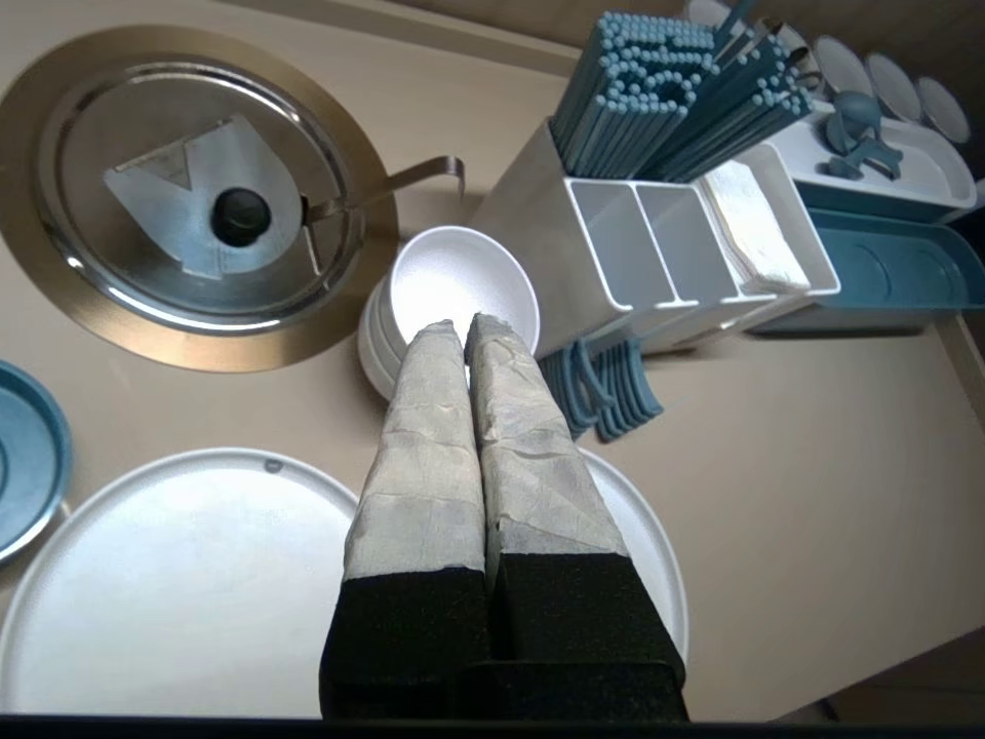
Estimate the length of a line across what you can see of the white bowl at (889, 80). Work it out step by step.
True size: about 9.6 cm
Opposite edges: (876, 53), (911, 123)
Size in pixels = sqrt((911 - 876)^2 + (123 - 53)^2) = 78 px
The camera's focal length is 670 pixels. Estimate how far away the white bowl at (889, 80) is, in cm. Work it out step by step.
Depth = focal length * true size / size in pixels = 670 * 9.6 / 78 = 82.5 cm
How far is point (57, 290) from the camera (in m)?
0.43
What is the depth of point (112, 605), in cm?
37.4
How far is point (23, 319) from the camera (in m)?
0.42
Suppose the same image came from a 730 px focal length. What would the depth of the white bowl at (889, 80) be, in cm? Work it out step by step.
Depth = focal length * true size / size in pixels = 730 * 9.6 / 78 = 89.8 cm
